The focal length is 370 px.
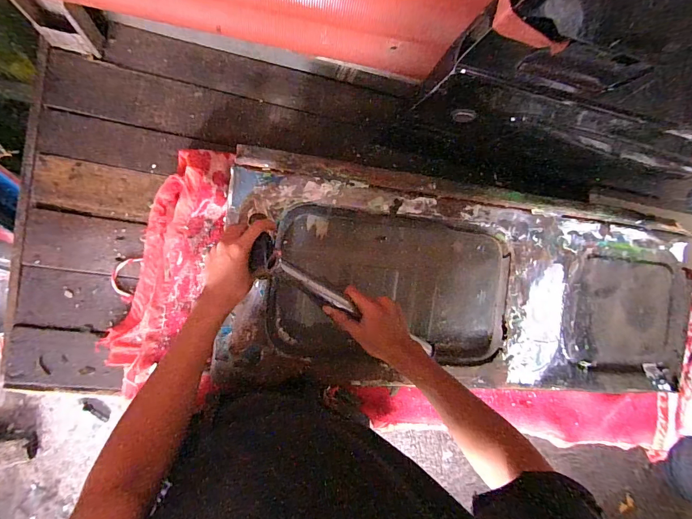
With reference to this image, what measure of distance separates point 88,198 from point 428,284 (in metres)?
0.612

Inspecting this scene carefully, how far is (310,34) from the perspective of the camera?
509 mm

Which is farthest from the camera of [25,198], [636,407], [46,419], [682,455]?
[682,455]

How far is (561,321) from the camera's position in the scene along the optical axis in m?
0.748

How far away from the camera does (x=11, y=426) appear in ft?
4.027

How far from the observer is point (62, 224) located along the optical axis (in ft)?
1.995

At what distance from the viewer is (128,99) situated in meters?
0.632

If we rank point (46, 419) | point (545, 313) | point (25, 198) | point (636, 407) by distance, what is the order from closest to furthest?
point (25, 198) < point (545, 313) < point (636, 407) < point (46, 419)

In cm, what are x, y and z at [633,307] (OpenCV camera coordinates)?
(60.6, 10.2, 76.8)

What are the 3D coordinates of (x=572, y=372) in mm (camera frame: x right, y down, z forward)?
(463, 232, 744)

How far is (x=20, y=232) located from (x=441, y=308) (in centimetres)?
73.3

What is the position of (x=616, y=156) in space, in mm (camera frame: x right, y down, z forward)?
(569, -215, 773)

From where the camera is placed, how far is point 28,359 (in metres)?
0.595

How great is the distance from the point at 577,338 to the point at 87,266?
93.3 cm

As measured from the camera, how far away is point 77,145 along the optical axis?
61.3 centimetres

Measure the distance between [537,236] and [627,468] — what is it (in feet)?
5.482

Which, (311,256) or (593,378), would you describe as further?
(593,378)

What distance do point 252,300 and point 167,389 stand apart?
0.194 metres

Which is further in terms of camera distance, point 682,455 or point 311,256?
point 682,455

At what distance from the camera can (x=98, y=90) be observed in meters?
0.620

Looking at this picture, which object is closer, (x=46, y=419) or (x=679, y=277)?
(x=679, y=277)

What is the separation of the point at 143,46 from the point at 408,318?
670mm

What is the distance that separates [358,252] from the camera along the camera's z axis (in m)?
0.666
